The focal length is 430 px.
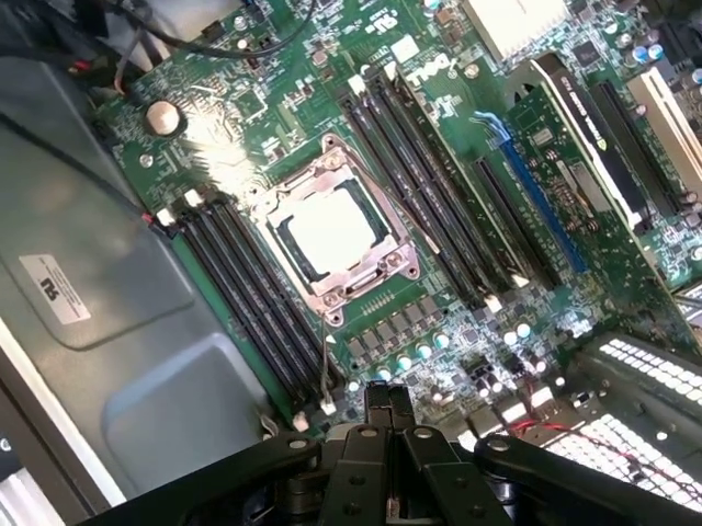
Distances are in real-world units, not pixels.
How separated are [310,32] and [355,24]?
0.089 ft

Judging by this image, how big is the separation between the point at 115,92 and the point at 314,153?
0.131m

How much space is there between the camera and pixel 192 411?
20.1 centimetres

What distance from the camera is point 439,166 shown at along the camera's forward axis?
0.257 m

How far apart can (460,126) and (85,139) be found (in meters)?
0.222

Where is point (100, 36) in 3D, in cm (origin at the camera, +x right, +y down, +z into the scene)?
(-16.2, -15.0, 27.6)

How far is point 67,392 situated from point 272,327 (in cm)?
13.7

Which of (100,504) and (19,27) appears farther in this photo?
(19,27)

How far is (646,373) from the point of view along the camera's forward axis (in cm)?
20.8

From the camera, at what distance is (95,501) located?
0.405 ft

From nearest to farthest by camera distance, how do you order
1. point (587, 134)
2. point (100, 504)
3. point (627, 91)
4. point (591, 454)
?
point (100, 504)
point (587, 134)
point (591, 454)
point (627, 91)

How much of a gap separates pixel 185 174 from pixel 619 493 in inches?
10.29

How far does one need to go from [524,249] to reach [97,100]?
27.9 centimetres

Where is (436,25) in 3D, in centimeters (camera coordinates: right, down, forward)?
(5.0, -14.3, 25.2)

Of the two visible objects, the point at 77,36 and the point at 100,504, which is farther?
the point at 77,36

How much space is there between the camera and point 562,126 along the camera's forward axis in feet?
0.619

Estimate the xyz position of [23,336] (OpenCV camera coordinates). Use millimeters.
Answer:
(-106, 22, 138)

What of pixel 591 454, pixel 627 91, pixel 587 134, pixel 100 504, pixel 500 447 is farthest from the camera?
pixel 627 91

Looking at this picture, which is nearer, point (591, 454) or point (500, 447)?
point (500, 447)

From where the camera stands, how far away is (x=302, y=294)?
0.269m

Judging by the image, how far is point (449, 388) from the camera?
0.271 metres

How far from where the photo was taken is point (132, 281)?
8.44 inches

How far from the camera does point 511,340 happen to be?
10.19 inches
